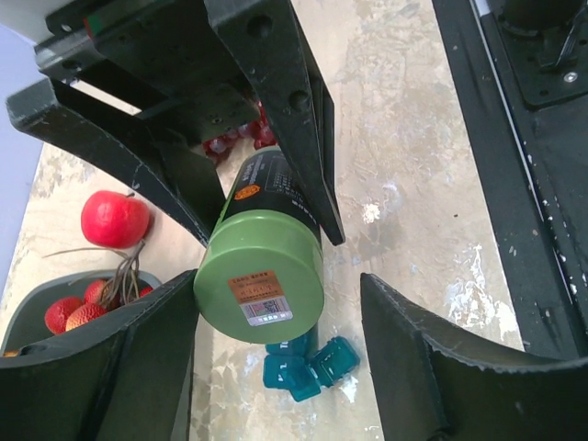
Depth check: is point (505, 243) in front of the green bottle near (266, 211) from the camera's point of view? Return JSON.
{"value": false}

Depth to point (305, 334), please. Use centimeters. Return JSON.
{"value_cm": 32.1}

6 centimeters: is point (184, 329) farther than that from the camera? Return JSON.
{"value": true}

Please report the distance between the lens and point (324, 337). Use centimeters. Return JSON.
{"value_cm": 33.3}

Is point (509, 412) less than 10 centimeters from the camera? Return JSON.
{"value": true}

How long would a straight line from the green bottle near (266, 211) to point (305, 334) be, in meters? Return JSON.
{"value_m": 0.210}

